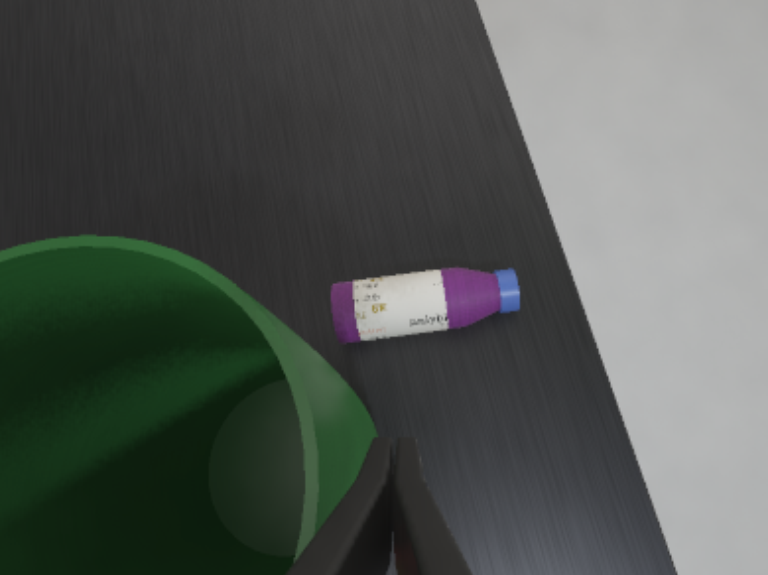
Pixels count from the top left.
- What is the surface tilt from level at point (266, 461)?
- 0 deg
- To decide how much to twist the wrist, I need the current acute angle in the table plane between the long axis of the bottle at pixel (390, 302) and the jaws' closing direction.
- 7 deg
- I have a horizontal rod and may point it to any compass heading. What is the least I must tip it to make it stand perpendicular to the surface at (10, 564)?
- 2 deg
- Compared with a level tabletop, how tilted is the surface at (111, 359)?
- 88 deg
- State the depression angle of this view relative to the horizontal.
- 73 deg
